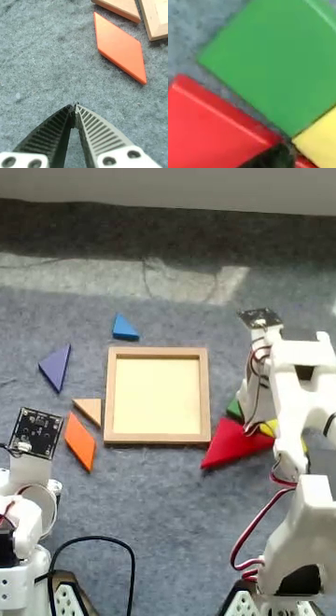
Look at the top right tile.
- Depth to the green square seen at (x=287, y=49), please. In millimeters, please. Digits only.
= 97
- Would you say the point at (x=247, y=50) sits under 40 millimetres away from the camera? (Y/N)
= N.
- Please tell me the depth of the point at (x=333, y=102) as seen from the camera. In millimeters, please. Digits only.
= 104
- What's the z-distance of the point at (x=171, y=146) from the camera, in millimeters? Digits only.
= 125
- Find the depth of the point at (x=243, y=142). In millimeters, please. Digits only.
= 120
